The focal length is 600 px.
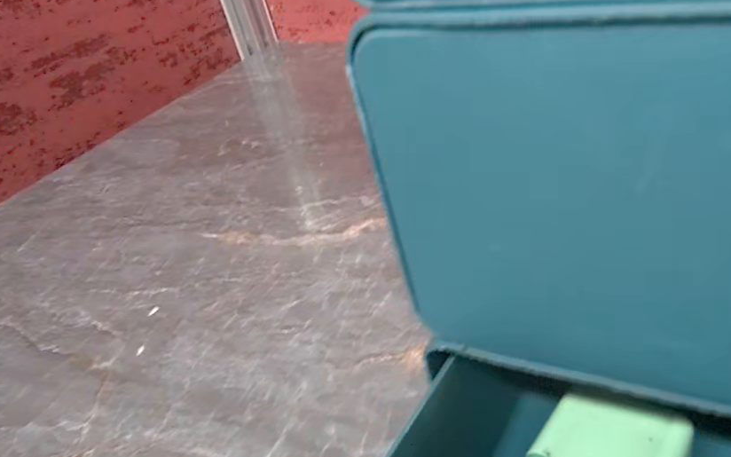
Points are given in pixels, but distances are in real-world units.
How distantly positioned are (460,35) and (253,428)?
19.2 cm

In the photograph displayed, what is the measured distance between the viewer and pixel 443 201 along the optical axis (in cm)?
12.1

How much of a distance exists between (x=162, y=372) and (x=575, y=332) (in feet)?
0.739

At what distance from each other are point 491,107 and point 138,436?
0.222 metres

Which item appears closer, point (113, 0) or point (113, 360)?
point (113, 360)

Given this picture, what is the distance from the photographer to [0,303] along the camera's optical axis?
1.257 ft

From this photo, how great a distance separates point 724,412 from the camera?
10.8cm

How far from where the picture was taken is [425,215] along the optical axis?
0.411ft

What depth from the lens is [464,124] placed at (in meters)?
0.109

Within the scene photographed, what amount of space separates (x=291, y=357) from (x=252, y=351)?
2.2 cm

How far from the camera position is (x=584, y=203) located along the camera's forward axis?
0.337 feet

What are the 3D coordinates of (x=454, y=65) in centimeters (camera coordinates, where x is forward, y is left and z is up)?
(10.4, -1.6, 2.5)

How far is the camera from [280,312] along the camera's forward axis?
307 mm

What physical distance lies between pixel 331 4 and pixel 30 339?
461 millimetres

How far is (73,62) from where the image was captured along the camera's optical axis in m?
0.614

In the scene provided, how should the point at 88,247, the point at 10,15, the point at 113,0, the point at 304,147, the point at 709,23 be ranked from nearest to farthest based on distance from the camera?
the point at 709,23 < the point at 88,247 < the point at 304,147 < the point at 10,15 < the point at 113,0

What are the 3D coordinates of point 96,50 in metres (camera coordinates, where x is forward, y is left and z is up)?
(0.629, 0.244, 0.150)

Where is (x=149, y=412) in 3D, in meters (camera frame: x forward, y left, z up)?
(0.274, 0.092, -0.076)

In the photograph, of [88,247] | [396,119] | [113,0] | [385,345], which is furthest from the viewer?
[113,0]

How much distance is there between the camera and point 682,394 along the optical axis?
112mm

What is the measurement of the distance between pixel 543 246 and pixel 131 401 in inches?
9.06

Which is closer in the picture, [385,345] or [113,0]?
[385,345]
